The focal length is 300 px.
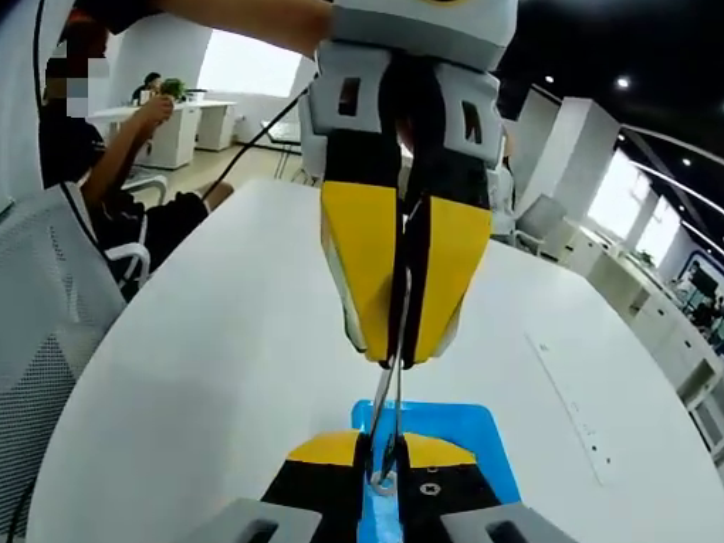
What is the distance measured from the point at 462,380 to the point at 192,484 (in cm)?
29.6

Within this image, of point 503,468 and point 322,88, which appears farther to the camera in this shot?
point 503,468

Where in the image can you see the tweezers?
(382, 403)

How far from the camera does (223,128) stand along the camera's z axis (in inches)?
137.47

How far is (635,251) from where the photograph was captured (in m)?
3.653

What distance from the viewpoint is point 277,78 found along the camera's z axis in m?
3.618

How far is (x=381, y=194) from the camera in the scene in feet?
0.274

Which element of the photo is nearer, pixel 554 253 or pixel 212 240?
pixel 212 240

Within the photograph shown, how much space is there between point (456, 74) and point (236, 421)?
27.2cm

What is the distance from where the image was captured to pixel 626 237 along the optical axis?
373.1cm

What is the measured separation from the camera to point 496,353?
14.97 inches

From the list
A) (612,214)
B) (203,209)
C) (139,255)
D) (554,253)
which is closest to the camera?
(139,255)

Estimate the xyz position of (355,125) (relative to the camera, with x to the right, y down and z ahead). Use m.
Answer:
(-0.003, -0.048, 0.090)

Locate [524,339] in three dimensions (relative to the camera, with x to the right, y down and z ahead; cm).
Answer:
(26.6, 10.8, 43.2)

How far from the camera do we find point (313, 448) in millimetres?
83

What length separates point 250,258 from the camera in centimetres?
40.9

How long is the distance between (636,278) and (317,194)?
2.916 m

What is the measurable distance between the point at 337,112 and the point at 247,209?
510mm
